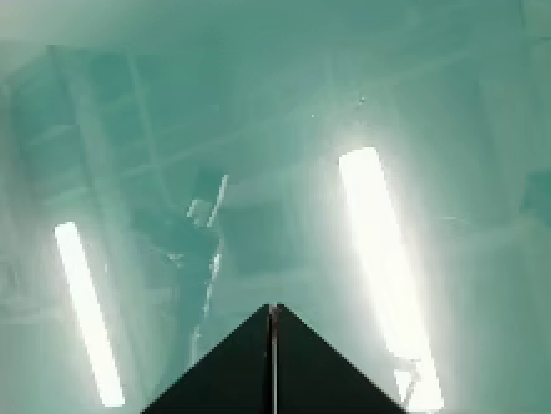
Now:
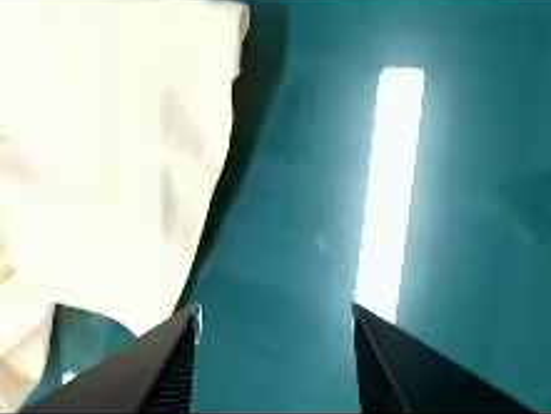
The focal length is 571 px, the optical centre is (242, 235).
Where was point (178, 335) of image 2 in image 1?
on the gripper
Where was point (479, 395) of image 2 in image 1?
on the gripper
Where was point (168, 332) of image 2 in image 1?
on the gripper
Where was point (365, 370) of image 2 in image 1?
on the gripper
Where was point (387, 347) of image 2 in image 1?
on the gripper
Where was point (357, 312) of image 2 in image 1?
on the gripper
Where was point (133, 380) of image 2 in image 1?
on the gripper
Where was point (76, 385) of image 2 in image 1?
on the gripper
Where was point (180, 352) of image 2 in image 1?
on the gripper
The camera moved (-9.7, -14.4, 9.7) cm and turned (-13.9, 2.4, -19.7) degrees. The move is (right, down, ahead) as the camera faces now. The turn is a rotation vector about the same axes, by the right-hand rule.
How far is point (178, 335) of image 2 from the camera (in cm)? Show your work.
Match in image 1: it moves with the camera, so can't triangulate
Depth by eye ≈ 14.4 cm
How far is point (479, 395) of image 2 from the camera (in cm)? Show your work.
Match in image 1: it moves with the camera, so can't triangulate
Depth by eye ≈ 10.8 cm
